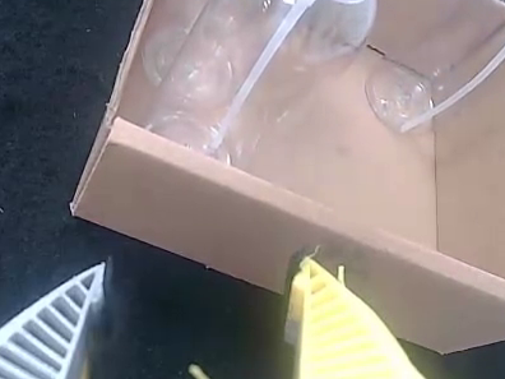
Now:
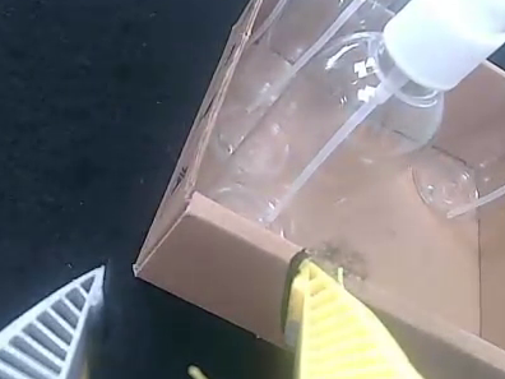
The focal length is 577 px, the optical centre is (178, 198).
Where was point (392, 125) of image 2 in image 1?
[322, 27]
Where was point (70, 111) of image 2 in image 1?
out of view
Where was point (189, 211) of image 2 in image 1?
[113, 139]
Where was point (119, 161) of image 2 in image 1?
[48, 96]
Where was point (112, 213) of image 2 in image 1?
[45, 152]
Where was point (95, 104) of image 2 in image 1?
[17, 35]
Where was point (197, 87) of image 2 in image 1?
[130, 11]
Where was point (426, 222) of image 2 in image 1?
[379, 137]
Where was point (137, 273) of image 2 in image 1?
[74, 212]
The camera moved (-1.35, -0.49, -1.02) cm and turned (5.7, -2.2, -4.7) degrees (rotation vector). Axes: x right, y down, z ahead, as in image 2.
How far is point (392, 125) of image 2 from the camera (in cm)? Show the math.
Same point in image 1: (322, 27)
Lens distortion: small
Corrected for the turn = (322, 27) rotated by (-5.7, 2.2, 4.7) degrees = (353, 99)
Disparity in x = 353 - 392 = -39 px
Pixels from centre = 353 - 178 = 175 px
Depth = (focal length × move right - pixels from centre × move ahead) / disparity = (577 × (-1.35) - 175 × (-1.02)) / (-39) = (-778.95 - (-178.5)) / (-39) = -600.45 / (-39) = 15.4 cm
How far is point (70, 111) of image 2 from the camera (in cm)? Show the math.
Same point in image 1: out of view, so can't triangulate
Depth ≈ 22.4 cm
